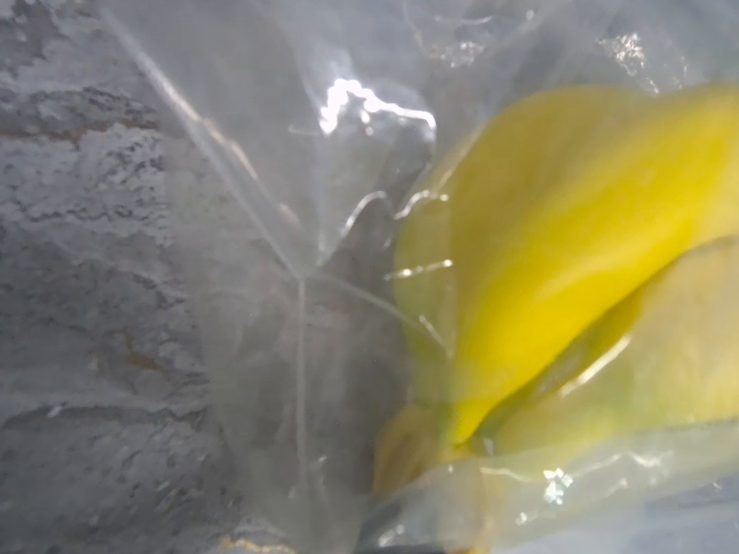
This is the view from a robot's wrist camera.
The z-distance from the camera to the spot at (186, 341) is 10.7 cm.
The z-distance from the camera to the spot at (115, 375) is 10.0 cm.
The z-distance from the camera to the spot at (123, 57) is 10.2 cm.
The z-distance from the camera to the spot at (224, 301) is 11.1 cm.
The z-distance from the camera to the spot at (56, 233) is 9.5 cm.
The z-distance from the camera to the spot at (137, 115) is 10.4 cm.
